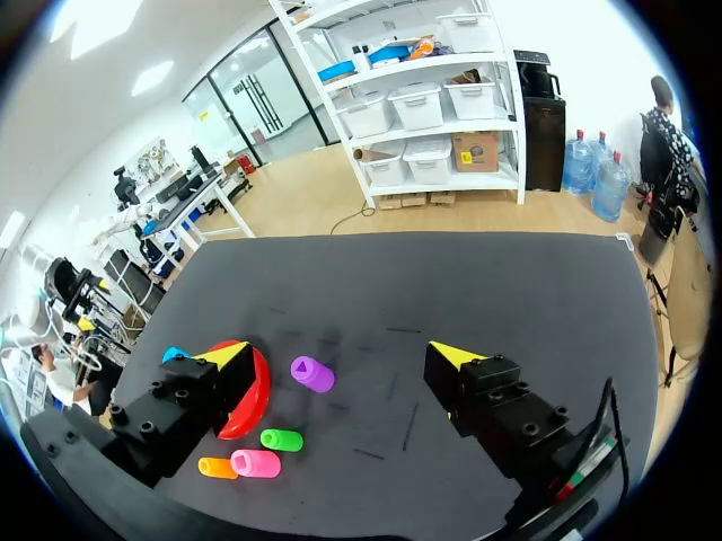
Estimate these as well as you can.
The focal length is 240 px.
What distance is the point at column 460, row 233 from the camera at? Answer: Looks like 360 mm.
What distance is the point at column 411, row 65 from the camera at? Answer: Looks like 897 mm.
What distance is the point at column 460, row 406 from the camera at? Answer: Looks like 69 mm.
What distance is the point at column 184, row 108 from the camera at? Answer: Looks like 2688 mm.
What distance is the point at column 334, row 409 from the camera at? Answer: Looks like 252 mm.
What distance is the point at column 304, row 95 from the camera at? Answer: Looks like 2611 mm.
